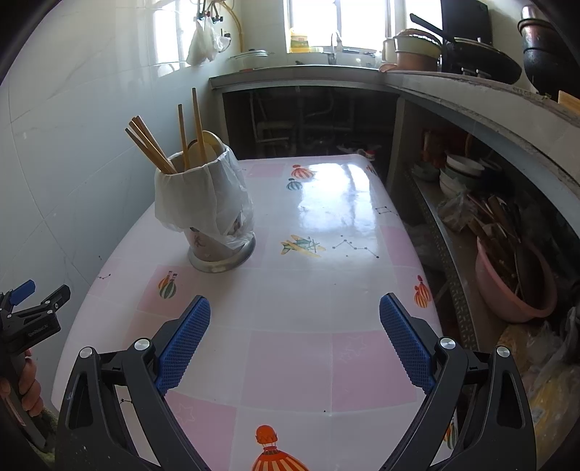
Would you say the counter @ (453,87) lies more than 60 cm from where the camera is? no
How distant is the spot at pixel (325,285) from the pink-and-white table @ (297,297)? ~4.2 cm
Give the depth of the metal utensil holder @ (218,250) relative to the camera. ~31.4 cm
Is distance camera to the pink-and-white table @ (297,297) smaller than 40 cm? yes
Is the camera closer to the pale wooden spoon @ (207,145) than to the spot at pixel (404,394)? no
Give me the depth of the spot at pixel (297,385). ~20.1 cm
